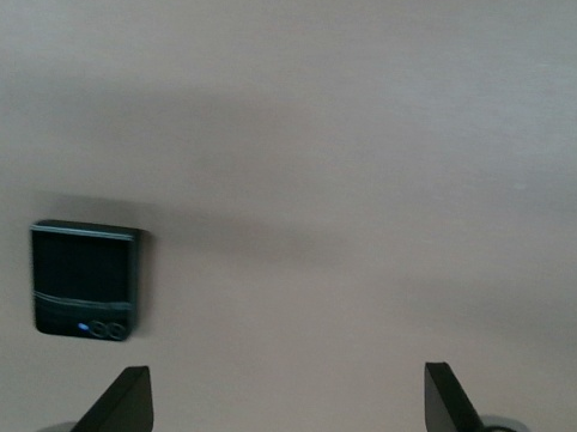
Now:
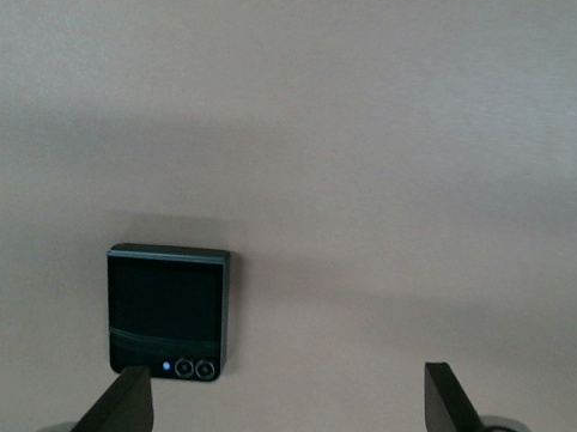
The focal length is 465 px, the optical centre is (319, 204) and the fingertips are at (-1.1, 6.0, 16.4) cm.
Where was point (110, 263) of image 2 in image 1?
[34, 236]
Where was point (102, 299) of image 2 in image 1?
[25, 264]
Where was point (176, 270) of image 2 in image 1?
[91, 244]
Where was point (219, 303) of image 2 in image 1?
[127, 274]
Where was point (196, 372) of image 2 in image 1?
[109, 333]
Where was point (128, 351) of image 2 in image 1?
[51, 313]
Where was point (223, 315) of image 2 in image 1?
[131, 284]
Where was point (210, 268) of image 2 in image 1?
[120, 244]
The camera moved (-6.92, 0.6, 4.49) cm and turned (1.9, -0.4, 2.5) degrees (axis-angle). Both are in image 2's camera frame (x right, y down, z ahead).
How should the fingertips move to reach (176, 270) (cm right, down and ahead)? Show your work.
Match in image 1: (91, 244)
Lens distortion: small
With the camera's turn undone = (91, 244) rotated by (-1.9, 0.4, -2.5) degrees = (96, 269)
Disparity in x = 96 − 176 = -80 px
Pixels from centre = 96 − 319 = -223 px
Depth = (focal length × move right − pixels from centre × move ahead) ÷ disparity = (465 × (-6.92) − (-223) × 4.49) ÷ (-80) = (-3217.8 − (-1001.27)) ÷ (-80) = -2216.53 ÷ (-80) = 27.7 cm
Right of the camera = (x − centre x) × depth ÷ focal length = (176 − 319) × 27.7 ÷ 465 = -8.5 cm
Down from the camera = (y − centre y) × depth ÷ focal length = (270 − 204) × 27.7 ÷ 465 = 3.9 cm
Offset = (right, down, depth) − fingertips = (-8.5, 3.9, 27.7) − (-1.1, 6.0, 16.4) = (-7.4, -2.1, 11.3) cm
Between the fingers? no
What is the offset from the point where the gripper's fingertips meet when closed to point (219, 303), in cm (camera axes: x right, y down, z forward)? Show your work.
Match in image 1: (127, 274)
Lens distortion: small
With the camera's turn undone = (127, 274) rotated by (-1.9, 0.4, -2.5) degrees = (133, 298)
Disparity in x = 133 − 219 = -86 px
Pixels from centre = 133 − 319 = -186 px
Depth = (focal length × move right − pixels from centre × move ahead) ÷ disparity = (465 × (-6.92) − (-186) × 4.49) ÷ (-86) = (-3217.8 − (-835.14)) ÷ (-86) = -2382.66 ÷ (-86) = 27.7 cm
Right of the camera = (x − centre x) × depth ÷ focal length = (219 − 319) × 27.7 ÷ 465 = -6.0 cm
Down from the camera = (y − centre y) × depth ÷ focal length = (303 − 204) × 27.7 ÷ 465 = 5.9 cm
Offset = (right, down, depth) − fingertips = (-6.0, 5.9, 27.7) − (-1.1, 6.0, 16.4) = (-4.9, -0.1, 11.3) cm
Between the fingers? no
